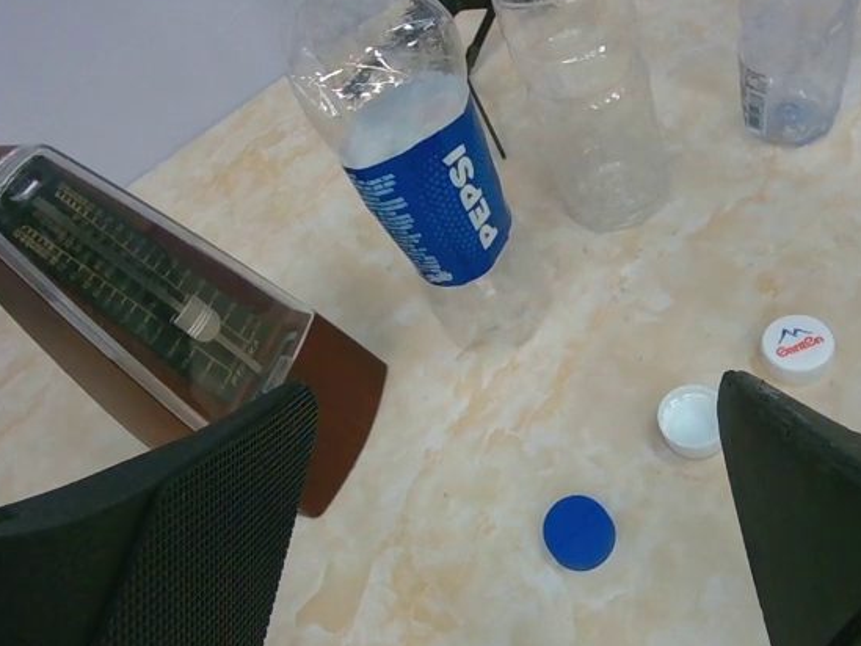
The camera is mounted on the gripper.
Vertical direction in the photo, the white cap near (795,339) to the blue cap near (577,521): down.
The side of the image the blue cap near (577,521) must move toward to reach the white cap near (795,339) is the right.
